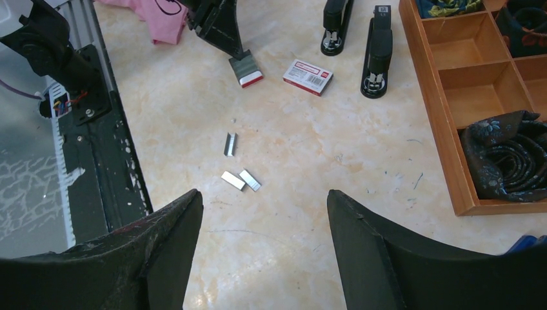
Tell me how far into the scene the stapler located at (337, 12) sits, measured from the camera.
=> Close to 39.0 centimeters.
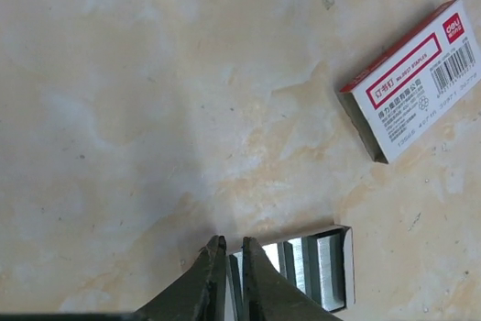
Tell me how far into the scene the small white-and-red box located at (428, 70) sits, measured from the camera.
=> Close to 17.2 centimeters.
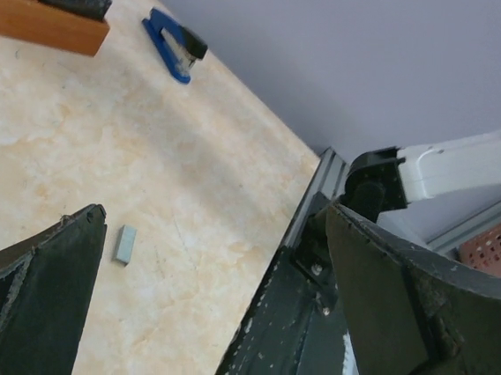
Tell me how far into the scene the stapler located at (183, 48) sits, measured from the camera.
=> Close to 58.7 centimeters.
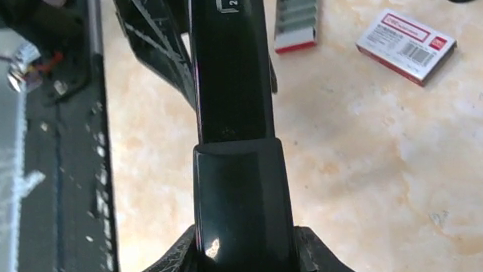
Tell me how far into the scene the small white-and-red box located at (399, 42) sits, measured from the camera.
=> Close to 33.7 centimeters.
